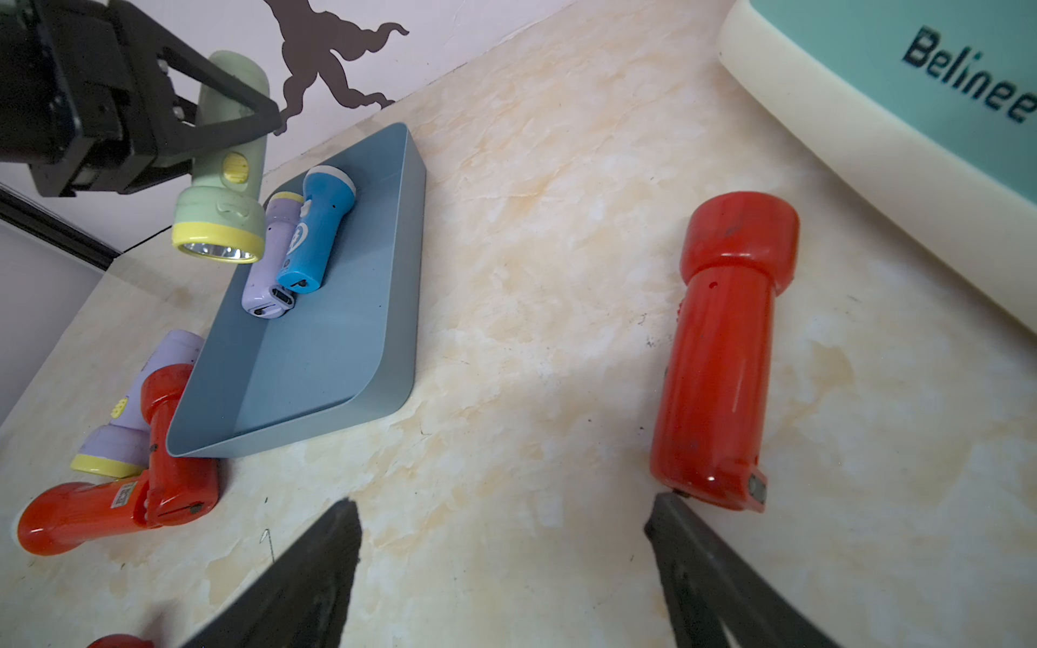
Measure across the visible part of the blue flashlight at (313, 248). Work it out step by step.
Physical size ≈ 11.9 cm
Edges: (301, 293), (335, 168)
Apparent size = √((335 - 301)² + (293 - 168)²) = 130 px
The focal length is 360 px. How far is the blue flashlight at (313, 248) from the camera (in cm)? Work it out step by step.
Distance = focal length · physical size / apparent size = 360 · 11.9 / 130 = 33.0 cm
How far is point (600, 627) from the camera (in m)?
0.148
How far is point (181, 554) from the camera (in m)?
0.261
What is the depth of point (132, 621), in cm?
25.1
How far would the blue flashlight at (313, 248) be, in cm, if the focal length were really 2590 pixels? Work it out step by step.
Distance = focal length · physical size / apparent size = 2590 · 11.9 / 130 = 237.1 cm
